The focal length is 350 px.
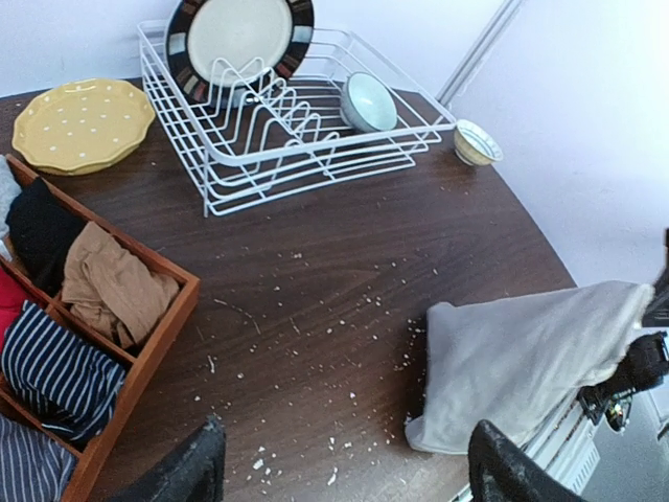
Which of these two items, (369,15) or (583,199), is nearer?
(369,15)

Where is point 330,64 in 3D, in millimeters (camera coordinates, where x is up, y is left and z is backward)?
(393, 27, -629)

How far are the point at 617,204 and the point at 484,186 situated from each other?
1.028 ft

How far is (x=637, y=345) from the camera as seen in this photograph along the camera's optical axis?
423 millimetres

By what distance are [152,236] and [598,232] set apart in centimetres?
83.1

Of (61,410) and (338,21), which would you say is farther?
(338,21)

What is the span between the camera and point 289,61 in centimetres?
47.7

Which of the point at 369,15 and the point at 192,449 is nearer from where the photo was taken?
the point at 192,449

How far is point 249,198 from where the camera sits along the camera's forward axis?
1.341 ft

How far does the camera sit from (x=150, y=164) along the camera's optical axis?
0.372 m

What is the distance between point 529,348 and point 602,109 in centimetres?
66.1

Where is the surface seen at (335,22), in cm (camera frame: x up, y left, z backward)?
(44.1, 1.7, -54.9)

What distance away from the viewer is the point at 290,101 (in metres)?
0.546

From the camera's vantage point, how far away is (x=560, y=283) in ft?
2.008

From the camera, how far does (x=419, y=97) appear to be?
0.801m

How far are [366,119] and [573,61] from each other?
543mm

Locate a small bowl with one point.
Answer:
[477, 142]

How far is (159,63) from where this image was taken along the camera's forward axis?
30.9cm
